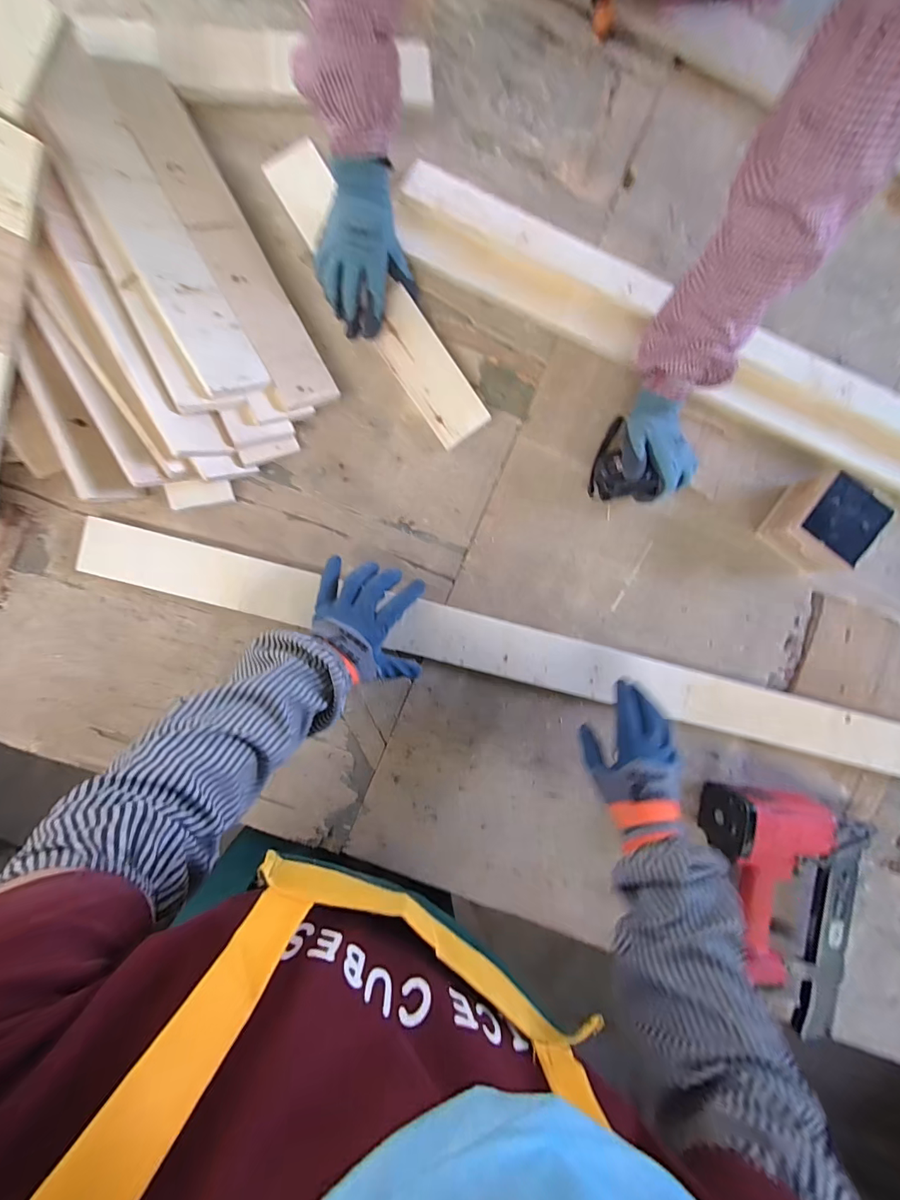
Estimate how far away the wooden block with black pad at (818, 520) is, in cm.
55.0
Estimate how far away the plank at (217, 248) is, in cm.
47.8
